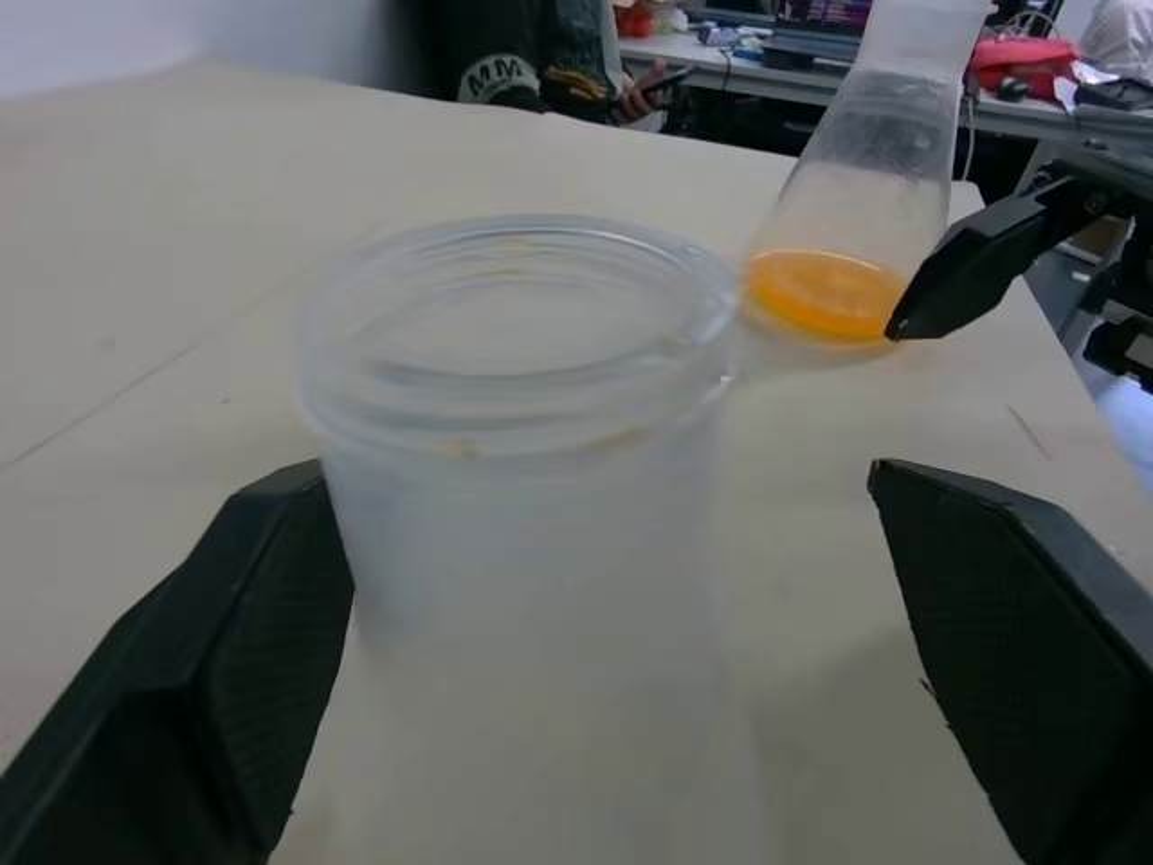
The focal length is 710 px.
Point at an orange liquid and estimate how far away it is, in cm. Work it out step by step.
Position in the image: (827, 294)
Opposite edges: (810, 335), (834, 253)
Apparent span = √((834 - 810)² + (335 - 253)²) = 85 px
Real span ≈ 4.0 cm
Depth = focal length · real span / apparent span = 710 · 4.0 / 85 = 33.4 cm
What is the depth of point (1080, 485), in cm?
28.1
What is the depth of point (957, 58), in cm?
28.9
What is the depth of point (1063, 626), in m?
0.063
